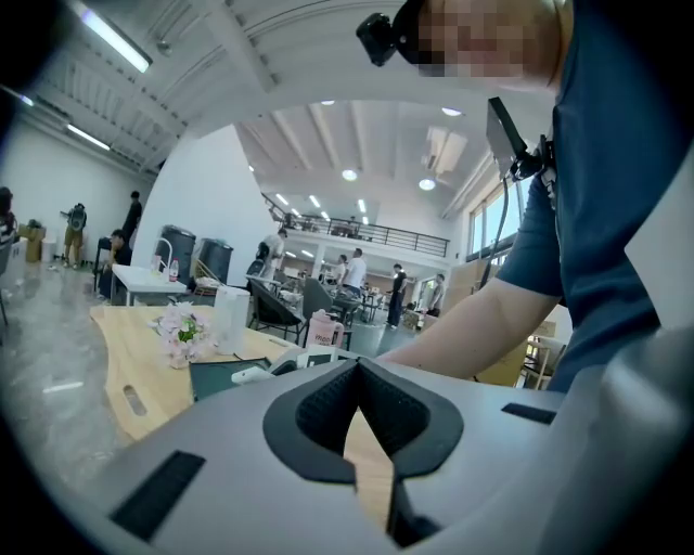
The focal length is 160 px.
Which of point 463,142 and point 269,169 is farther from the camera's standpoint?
point 269,169

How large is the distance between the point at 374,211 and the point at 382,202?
0.515 meters

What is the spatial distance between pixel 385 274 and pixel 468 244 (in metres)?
3.187

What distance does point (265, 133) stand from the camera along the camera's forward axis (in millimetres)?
3943

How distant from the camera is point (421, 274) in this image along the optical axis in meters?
6.114

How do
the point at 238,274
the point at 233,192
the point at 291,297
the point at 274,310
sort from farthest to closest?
1. the point at 238,274
2. the point at 233,192
3. the point at 291,297
4. the point at 274,310

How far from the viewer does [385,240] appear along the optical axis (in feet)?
20.067

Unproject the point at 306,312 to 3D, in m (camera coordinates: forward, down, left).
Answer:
(1.534, 0.354, 0.433)

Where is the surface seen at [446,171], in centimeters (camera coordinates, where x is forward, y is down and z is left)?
(420.1, -328.3, -297.8)

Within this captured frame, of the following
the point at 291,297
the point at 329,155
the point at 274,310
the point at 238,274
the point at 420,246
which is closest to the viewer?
the point at 274,310

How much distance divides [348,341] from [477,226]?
218.80 inches

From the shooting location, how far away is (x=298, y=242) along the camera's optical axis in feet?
21.752

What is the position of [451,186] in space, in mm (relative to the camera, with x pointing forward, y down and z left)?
(4741, -3099, -3476)

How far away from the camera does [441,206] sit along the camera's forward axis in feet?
18.328

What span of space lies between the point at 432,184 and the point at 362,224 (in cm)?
292.5

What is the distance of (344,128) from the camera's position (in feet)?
12.720

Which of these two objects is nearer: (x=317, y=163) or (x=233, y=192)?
(x=233, y=192)

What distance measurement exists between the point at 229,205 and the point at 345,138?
3.948 m

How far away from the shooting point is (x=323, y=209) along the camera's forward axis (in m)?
6.483

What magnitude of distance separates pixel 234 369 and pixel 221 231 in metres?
3.689

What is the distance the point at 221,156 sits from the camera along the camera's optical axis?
7.457ft

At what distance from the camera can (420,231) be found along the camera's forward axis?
19.236ft

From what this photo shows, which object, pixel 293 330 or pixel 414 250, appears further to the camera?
pixel 414 250
